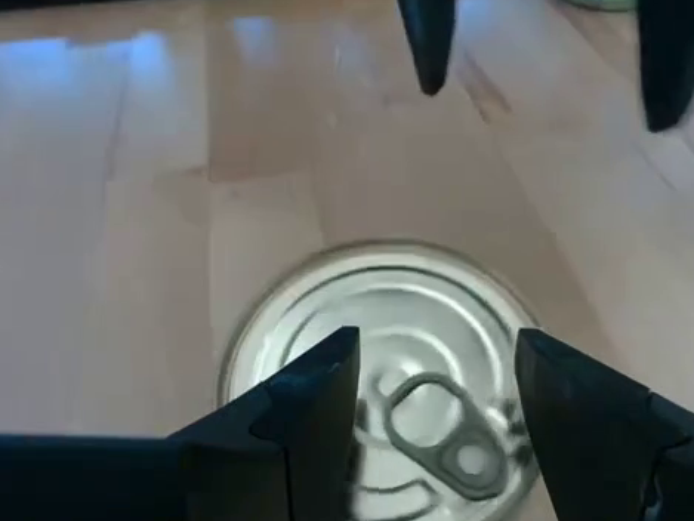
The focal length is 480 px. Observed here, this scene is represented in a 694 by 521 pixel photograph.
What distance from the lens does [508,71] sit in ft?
0.883

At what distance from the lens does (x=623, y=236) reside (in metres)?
0.192

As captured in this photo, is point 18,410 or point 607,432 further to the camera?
point 18,410

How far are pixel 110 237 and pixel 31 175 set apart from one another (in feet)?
0.206

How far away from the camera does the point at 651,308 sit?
17.0 cm

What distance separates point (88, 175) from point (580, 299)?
0.225 metres

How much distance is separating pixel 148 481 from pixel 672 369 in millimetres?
176

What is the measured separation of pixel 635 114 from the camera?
23.9cm

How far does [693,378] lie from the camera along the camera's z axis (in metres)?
0.153

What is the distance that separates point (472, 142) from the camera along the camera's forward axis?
0.766 feet

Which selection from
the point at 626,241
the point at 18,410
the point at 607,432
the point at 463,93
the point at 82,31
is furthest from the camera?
the point at 82,31

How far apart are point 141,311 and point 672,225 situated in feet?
0.721

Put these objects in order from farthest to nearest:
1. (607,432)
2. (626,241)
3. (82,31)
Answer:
(82,31) → (626,241) → (607,432)

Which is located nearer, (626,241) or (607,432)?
(607,432)

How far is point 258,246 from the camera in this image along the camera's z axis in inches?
7.99

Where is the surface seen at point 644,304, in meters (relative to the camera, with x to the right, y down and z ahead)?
(0.114, 0.017, 0.172)

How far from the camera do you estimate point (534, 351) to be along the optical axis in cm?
9.1

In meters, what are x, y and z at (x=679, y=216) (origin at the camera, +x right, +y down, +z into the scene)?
(0.146, -0.019, 0.196)

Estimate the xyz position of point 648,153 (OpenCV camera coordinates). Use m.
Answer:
(0.148, -0.053, 0.221)

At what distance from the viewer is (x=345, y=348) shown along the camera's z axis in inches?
3.60

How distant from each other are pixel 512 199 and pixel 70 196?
0.200 metres

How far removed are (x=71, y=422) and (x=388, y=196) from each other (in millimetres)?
145

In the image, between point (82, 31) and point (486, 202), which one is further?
point (82, 31)
